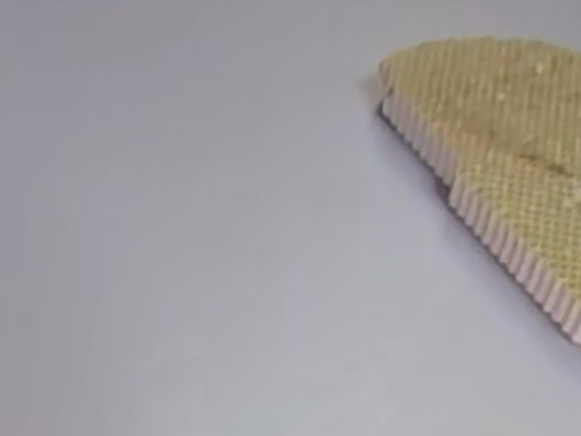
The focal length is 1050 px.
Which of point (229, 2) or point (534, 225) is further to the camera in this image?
point (229, 2)

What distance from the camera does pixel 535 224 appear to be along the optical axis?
16.4 cm

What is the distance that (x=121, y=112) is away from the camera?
49.3 cm

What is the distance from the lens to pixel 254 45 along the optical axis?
0.47 meters

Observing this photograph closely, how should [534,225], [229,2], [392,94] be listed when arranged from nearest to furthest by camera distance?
[534,225], [392,94], [229,2]

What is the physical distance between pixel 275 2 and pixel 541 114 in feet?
0.92

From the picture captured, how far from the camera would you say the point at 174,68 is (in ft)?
1.56

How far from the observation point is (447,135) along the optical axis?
0.18m

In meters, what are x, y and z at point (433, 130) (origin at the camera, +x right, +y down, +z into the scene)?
(0.024, -0.015, 0.178)

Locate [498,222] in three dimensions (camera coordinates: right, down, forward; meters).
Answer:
(0.033, 0.001, 0.166)

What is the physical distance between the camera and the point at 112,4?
17.82 inches

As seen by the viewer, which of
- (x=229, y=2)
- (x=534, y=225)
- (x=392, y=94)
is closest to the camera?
(x=534, y=225)

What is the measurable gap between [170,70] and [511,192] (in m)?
0.33

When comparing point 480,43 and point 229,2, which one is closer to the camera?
point 480,43

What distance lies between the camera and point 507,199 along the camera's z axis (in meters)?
0.17

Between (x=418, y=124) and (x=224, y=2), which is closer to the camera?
(x=418, y=124)

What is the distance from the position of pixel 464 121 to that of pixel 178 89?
0.32m

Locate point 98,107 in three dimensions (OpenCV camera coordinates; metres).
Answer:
(-0.088, -0.050, 0.487)

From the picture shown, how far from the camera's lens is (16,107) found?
1.596ft

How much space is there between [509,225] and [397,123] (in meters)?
0.03

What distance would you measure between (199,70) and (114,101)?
4.2 cm

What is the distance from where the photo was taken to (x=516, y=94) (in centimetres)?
18.0
